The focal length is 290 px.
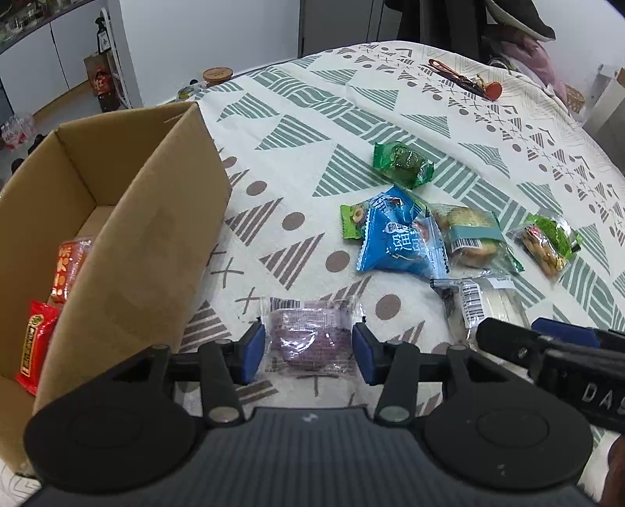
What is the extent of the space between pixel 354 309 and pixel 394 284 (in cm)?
4.1

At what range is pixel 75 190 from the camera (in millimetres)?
197

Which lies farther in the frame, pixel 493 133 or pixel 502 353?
pixel 493 133

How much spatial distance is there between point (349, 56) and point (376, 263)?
44.5 centimetres

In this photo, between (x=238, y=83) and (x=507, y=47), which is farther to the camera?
(x=507, y=47)

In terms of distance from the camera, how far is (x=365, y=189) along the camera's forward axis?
246mm

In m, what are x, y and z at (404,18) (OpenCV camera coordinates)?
(0.286, -0.721, 0.610)

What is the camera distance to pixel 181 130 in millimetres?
131

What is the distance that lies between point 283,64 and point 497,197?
14.88 inches

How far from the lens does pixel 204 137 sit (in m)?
0.154

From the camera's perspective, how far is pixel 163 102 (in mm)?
1074

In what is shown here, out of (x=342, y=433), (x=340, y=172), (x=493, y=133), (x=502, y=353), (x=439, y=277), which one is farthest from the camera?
(x=493, y=133)

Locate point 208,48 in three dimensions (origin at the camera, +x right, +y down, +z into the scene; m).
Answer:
(-0.467, -0.977, 1.021)

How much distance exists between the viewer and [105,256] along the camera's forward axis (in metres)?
0.091

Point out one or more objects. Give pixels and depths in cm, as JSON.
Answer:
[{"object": "purple packet", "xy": [311, 336], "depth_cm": 14.6}, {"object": "box", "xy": [117, 218], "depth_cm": 9.6}, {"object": "bedspread", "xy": [391, 98], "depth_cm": 34.6}, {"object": "blue bag", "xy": [399, 242], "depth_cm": 17.9}]

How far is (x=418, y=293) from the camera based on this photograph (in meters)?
0.181

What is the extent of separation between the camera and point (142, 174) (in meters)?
0.108

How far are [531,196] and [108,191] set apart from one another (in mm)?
428
